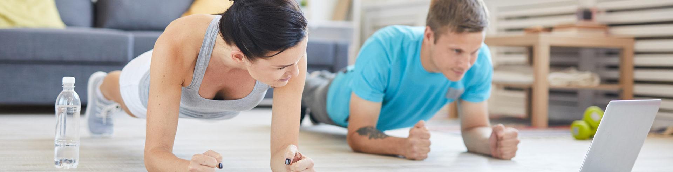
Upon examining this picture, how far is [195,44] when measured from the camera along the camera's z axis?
4.56 ft

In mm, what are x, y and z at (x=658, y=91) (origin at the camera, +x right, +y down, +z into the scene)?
(1599, 25, 3141)

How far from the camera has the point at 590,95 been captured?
3.54 metres

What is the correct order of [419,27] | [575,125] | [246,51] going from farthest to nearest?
[575,125], [419,27], [246,51]

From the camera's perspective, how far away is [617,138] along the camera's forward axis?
4.53ft

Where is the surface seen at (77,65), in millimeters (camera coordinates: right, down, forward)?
(-1320, -103, 3229)

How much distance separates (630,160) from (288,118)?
79 centimetres

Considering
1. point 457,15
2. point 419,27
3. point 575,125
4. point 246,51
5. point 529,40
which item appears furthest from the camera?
point 529,40

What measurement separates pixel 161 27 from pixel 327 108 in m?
2.13

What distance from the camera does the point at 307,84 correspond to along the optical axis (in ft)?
8.46

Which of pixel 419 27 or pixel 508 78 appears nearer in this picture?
pixel 419 27

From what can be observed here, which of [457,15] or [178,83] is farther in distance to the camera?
[457,15]

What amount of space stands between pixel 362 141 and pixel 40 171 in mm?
851

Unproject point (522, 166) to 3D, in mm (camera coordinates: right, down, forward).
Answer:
(504, 219, 1714)

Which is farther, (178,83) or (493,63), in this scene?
(493,63)

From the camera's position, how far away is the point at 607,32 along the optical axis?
332 centimetres

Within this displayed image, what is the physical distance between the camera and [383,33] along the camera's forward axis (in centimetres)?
198

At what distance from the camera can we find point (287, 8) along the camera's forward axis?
3.95 ft

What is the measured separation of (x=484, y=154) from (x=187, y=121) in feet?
5.10

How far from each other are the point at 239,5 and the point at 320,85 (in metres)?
1.32

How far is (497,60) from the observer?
4.08 meters

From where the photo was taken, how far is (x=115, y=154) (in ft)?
5.78

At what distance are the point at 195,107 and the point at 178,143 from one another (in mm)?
469
